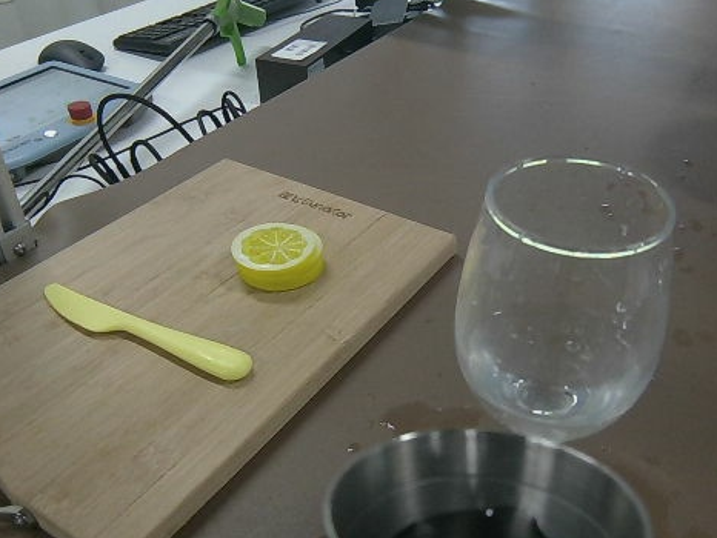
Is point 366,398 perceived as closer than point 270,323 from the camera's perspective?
Yes

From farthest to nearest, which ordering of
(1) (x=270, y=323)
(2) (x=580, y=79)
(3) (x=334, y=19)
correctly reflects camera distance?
(3) (x=334, y=19) > (2) (x=580, y=79) > (1) (x=270, y=323)

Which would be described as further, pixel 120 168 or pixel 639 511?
pixel 120 168

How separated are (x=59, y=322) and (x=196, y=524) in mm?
184

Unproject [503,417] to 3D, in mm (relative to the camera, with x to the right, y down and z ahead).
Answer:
(53, 55, 259)

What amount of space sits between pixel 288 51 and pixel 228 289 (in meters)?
0.630

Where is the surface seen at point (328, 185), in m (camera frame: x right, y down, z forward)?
(-0.027, -0.075, 0.648)

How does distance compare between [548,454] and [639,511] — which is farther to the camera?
[548,454]

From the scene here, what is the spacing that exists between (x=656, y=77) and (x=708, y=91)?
0.064m

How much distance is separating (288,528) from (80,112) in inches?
28.99

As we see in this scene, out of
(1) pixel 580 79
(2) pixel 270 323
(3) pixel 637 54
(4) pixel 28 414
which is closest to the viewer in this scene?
(4) pixel 28 414

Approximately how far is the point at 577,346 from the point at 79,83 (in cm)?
98.8

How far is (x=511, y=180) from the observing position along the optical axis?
0.832ft

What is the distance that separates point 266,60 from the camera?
3.319ft

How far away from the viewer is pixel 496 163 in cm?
67.3

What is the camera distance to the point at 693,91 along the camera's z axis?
803mm

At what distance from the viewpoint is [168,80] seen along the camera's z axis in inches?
44.57

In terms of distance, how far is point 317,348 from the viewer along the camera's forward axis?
44.7cm

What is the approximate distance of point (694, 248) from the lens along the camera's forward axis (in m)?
0.550

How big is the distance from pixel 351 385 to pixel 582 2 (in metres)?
0.880

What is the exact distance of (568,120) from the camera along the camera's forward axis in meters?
0.749

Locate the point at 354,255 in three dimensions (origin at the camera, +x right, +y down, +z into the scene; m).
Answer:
(-0.003, -0.009, 0.527)

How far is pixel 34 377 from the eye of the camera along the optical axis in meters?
0.434
